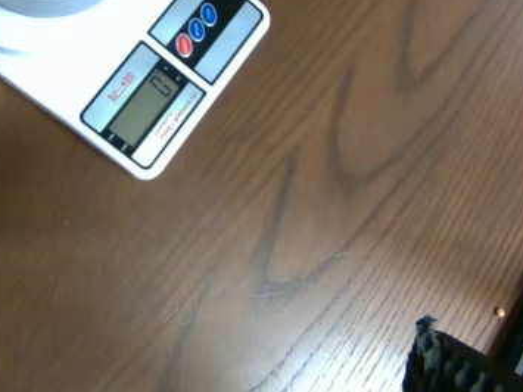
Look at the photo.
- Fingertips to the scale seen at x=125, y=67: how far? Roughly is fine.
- ~0.24 m
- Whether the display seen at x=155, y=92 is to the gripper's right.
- No
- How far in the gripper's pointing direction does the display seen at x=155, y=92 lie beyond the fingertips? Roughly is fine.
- ~0.24 m
